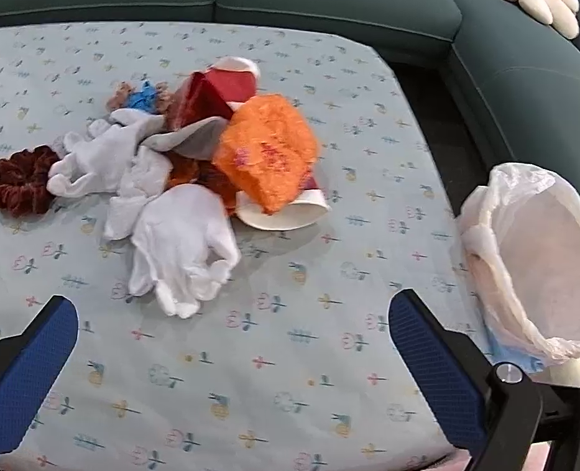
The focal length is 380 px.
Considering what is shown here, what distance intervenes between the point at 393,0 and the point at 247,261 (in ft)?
2.893

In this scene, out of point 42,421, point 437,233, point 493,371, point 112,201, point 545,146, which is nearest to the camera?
point 493,371

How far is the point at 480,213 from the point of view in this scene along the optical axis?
0.387m

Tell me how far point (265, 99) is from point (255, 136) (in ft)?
0.224

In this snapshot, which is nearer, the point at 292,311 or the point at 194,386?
the point at 194,386

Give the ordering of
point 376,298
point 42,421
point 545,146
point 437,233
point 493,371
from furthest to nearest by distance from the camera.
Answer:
point 545,146, point 437,233, point 376,298, point 42,421, point 493,371

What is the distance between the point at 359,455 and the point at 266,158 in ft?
0.830

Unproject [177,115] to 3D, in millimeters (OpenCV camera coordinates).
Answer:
(-94, -101, 302)

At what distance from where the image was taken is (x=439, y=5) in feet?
2.913

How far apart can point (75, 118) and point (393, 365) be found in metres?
0.417

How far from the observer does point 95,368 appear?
10.13 inches

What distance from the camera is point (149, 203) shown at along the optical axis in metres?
0.307

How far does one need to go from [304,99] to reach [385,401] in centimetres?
35.4

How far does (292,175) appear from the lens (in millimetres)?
318

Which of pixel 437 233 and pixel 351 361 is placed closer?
pixel 351 361

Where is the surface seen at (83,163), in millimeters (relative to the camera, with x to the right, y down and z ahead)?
(-193, -64, 318)

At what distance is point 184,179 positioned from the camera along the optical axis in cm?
32.9

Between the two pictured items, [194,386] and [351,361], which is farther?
[351,361]

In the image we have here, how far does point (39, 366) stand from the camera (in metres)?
0.081

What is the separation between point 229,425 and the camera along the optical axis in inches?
10.32

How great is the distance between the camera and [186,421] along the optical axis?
0.256m

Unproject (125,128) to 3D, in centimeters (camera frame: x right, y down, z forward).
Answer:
(-14.9, -9.6, 31.6)

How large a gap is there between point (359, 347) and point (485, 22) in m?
1.016
